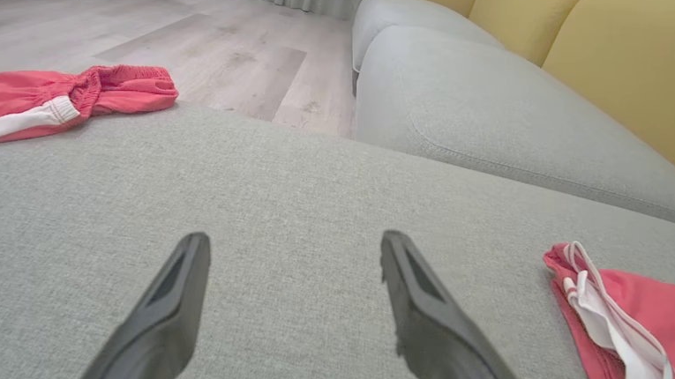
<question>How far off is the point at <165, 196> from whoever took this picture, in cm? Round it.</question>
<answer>Around 29 cm</answer>
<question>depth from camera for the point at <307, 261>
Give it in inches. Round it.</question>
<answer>Around 11 in</answer>
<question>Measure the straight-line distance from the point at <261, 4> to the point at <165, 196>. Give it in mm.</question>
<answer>Around 3331 mm</answer>
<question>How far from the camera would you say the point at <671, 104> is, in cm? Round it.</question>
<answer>Around 97 cm</answer>
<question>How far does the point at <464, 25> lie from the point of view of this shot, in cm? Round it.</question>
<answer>Around 194 cm</answer>
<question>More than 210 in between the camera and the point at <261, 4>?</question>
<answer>No</answer>
